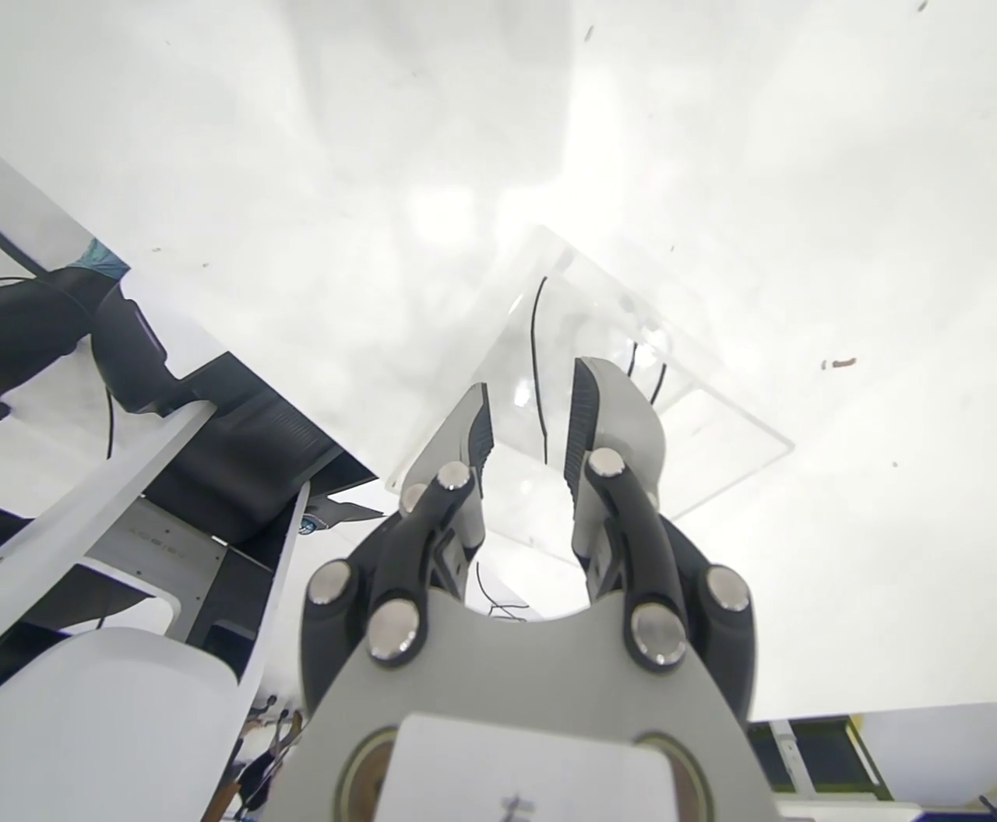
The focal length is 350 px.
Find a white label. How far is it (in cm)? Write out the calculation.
Pixel: (452, 769)
Endpoints: (389, 768), (670, 768)
Size in pixels = 670 − 389 = 281 px
Physical size ≈ 3.6 cm
Depth = focal length × physical size / size in pixels = 350 × 3.6 / 281 = 4.5 cm
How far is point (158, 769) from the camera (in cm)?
25.8
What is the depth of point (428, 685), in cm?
5.3
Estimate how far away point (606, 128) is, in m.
0.095
